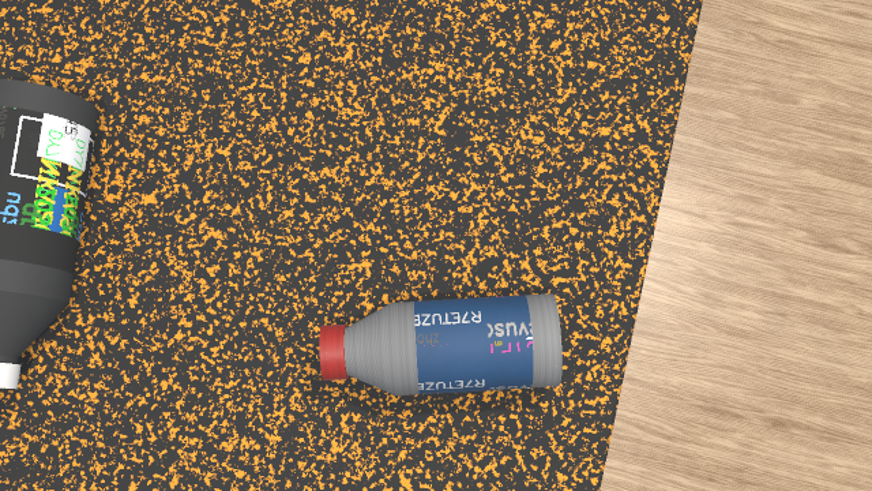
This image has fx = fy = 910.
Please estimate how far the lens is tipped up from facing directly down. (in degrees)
11 degrees.

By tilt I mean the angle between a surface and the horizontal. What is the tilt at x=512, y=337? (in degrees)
1 degree.

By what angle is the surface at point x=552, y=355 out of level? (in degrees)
23 degrees.

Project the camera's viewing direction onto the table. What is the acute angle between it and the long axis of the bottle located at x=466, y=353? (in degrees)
88 degrees.

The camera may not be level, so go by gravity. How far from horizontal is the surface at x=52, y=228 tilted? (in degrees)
59 degrees.

